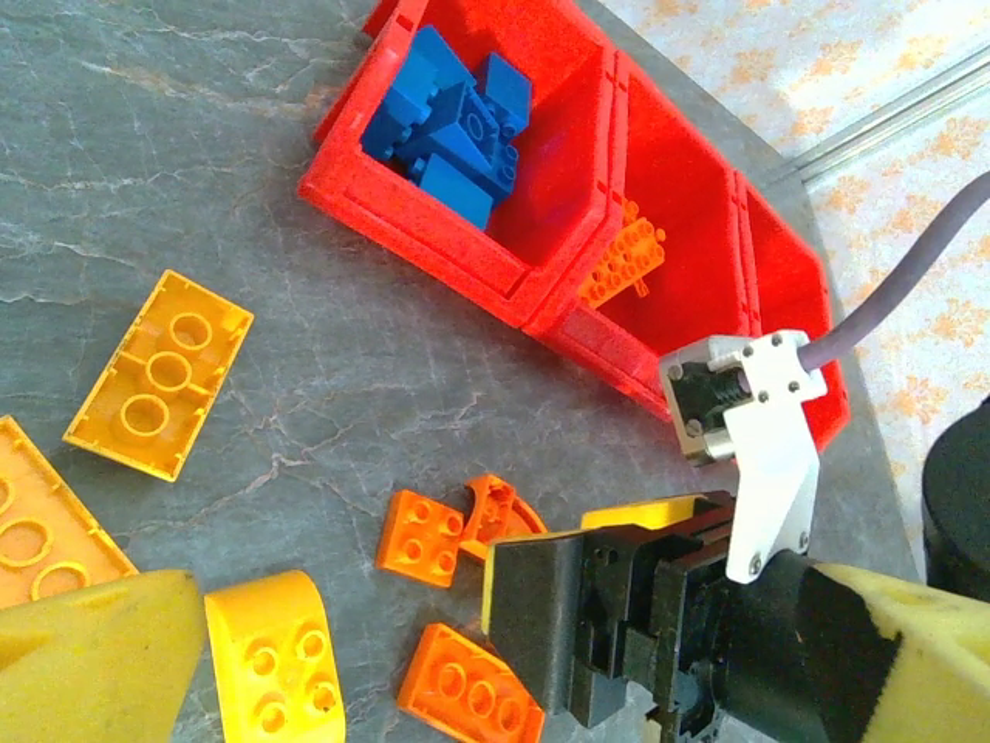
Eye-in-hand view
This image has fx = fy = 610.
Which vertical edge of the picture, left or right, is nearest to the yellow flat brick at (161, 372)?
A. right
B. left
B.
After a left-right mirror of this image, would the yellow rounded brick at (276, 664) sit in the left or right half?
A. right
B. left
A.
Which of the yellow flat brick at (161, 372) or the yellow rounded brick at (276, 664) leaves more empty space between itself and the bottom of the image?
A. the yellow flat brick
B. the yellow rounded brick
A.
